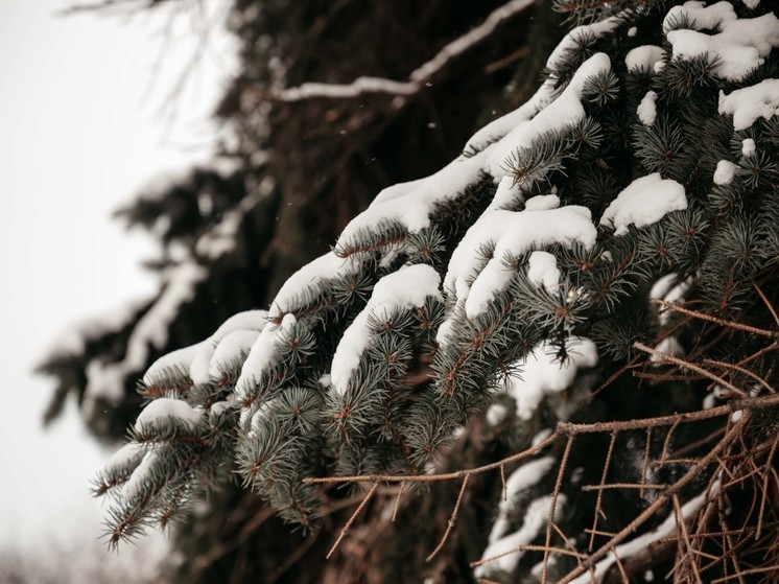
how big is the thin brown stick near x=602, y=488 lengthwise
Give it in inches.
4.8
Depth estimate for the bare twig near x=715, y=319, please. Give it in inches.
28.4
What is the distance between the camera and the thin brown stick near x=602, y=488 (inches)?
28.9
